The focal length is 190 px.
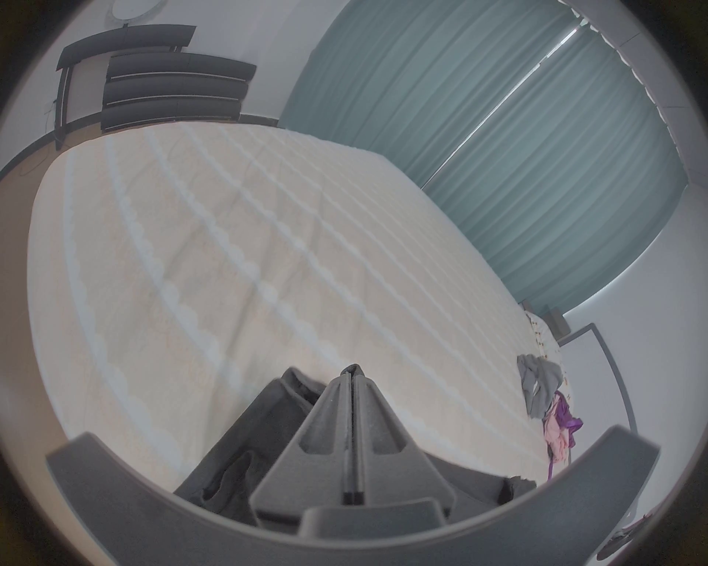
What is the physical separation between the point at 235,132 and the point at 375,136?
1.430m

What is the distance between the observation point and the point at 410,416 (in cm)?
18.9

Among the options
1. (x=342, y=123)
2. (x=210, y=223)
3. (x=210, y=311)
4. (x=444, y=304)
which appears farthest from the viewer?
(x=342, y=123)

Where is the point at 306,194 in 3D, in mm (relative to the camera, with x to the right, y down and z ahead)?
(-86, -163, 324)

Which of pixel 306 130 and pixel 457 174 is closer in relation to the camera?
pixel 457 174

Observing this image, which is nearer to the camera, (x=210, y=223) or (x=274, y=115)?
(x=210, y=223)

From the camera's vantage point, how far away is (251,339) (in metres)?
0.151

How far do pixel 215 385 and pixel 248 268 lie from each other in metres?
0.117

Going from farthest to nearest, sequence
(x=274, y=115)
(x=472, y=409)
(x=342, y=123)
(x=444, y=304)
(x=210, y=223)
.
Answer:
(x=274, y=115) > (x=342, y=123) > (x=444, y=304) > (x=472, y=409) > (x=210, y=223)

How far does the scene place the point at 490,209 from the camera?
119.0 centimetres

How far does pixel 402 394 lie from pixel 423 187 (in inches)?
60.90

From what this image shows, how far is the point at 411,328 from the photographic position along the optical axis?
27.9cm

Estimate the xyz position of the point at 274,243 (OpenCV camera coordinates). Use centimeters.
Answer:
(-9.7, -4.9, 22.3)

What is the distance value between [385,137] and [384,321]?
1646 millimetres

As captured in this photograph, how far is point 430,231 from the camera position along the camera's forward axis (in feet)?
2.060

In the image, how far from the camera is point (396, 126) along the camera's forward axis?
123.4cm

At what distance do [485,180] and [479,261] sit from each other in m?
0.734

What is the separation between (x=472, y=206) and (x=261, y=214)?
152.6 cm

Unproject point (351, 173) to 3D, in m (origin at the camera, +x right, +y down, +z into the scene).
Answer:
(-0.004, -0.332, 0.531)

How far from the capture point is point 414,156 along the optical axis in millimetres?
1280

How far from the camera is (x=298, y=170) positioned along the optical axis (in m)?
0.362

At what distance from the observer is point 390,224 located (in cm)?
44.6
